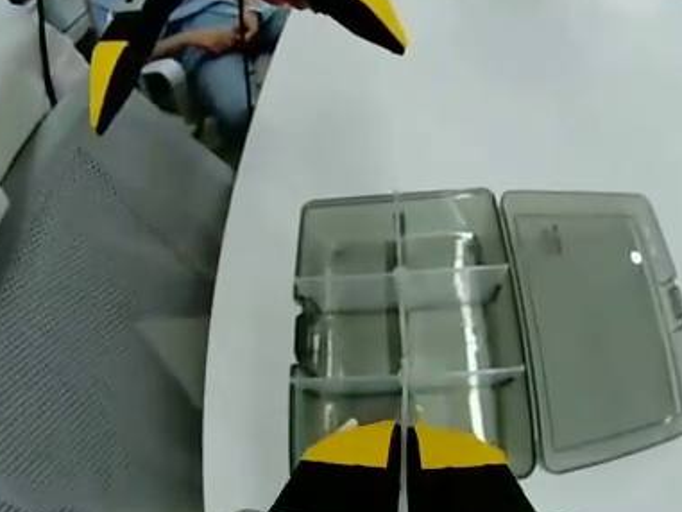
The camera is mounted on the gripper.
Pixel column 339, row 206 sits 8.7 inches from the camera.
The straight-line distance between pixel column 505, row 364 and pixel column 383, row 81 is 11.0 inches.
Seen from the camera, pixel column 446, row 468 lies at a depth of 3.1 inches.
Pixel column 383, row 81 is at a depth of 13.3 inches.
Looking through the camera, pixel column 505, row 364 is about 7.4 inches away.
